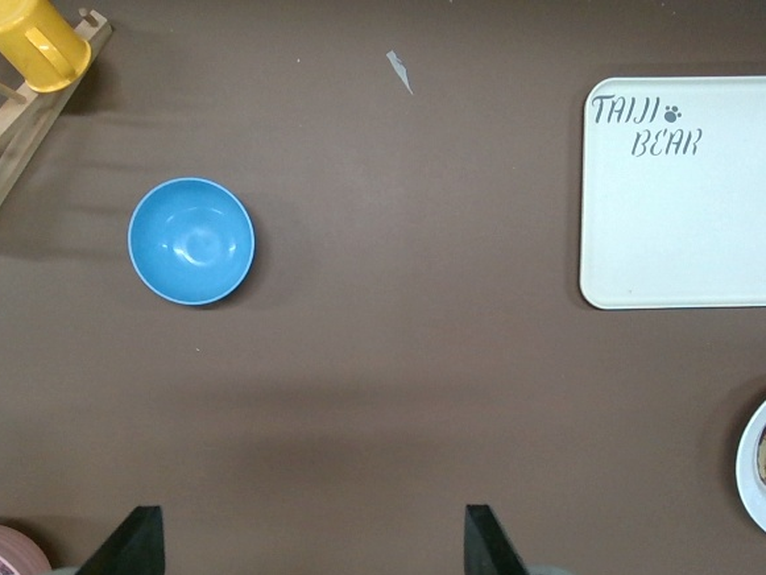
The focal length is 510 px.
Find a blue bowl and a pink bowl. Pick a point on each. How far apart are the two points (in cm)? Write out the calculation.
Blue bowl: pixel (190, 236), depth ~ 57.6 cm
Pink bowl: pixel (5, 544), depth ~ 56.1 cm
Offset in the image plane ~ 39.7 cm
Depth offset = 57.6 - 56.1 = 1.5 cm
Straight-line distance = sqrt(offset in the image plane**2 + depth offset**2) = sqrt(39.7**2 + 1.5**2) = 39.7 cm
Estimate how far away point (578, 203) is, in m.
0.598
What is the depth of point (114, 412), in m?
0.610
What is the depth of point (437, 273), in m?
0.602
